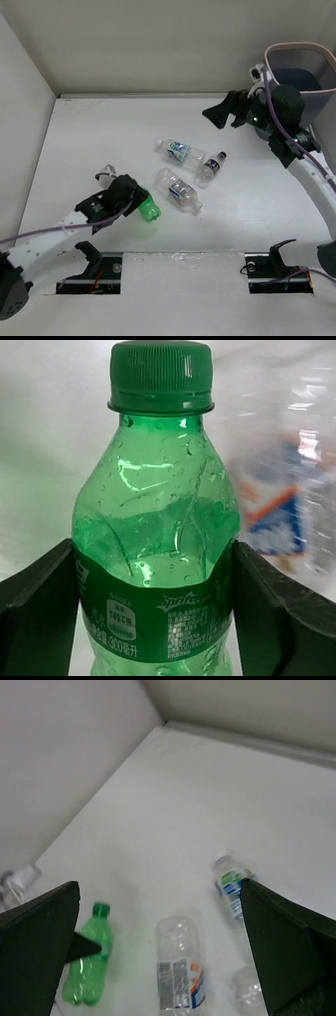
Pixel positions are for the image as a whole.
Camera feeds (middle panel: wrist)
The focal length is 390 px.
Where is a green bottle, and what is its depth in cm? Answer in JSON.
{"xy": [154, 560], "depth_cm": 11.1}
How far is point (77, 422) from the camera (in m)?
0.20
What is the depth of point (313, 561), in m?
0.26
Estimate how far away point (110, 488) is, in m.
0.12
